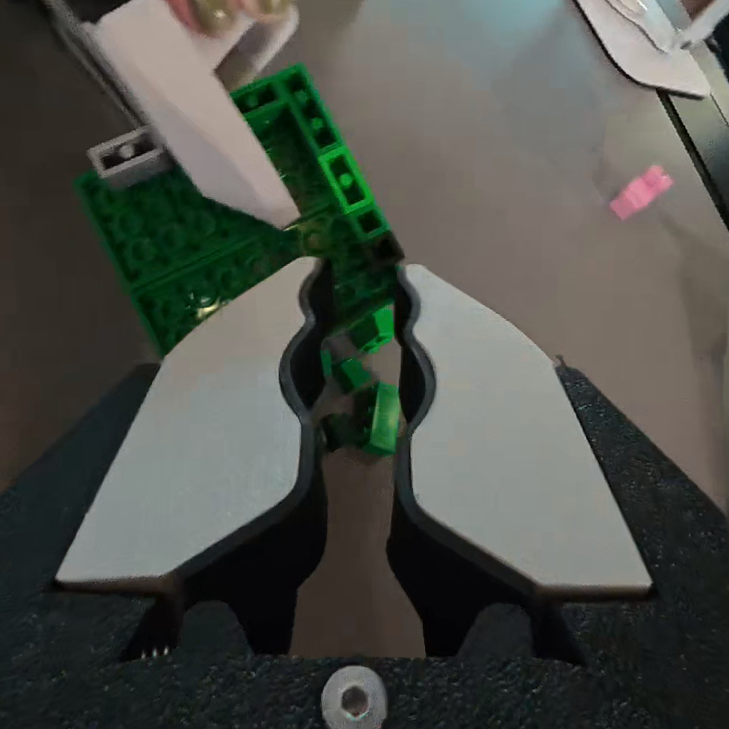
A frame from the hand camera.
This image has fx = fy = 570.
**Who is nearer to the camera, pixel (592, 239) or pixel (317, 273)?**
pixel (317, 273)

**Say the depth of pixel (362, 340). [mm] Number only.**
208

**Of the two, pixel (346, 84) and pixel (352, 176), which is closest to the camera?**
pixel (352, 176)

